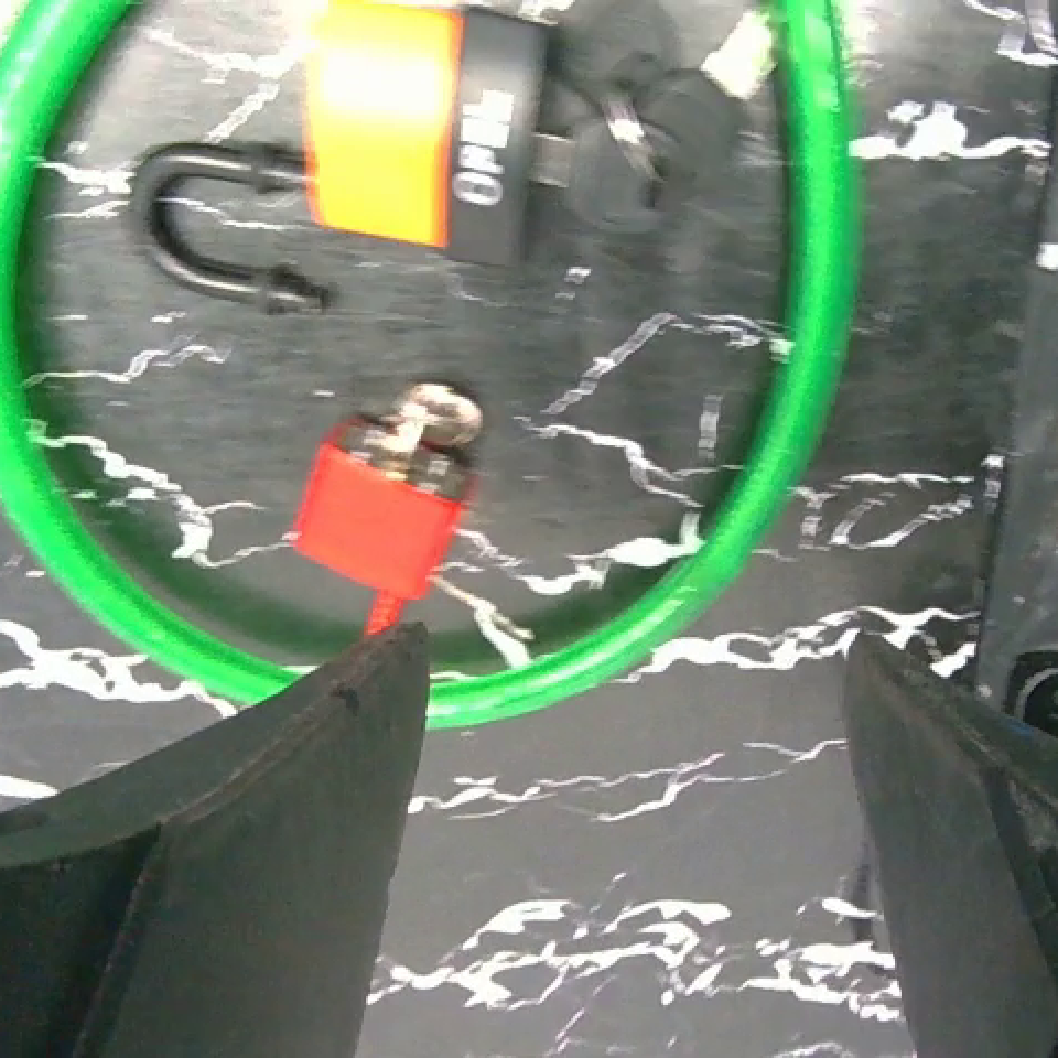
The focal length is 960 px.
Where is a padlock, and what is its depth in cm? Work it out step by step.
Pixel: (380, 505)
Endpoints: (308, 482), (452, 537)
Apparent size = √((452 - 308)² + (537 - 482)²) = 154 px
Physical size ≈ 3.4 cm
Depth = focal length · physical size / apparent size = 960 · 3.4 / 154 = 21.2 cm
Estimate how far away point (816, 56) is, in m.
0.19
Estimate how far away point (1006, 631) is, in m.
0.27
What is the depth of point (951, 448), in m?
0.24
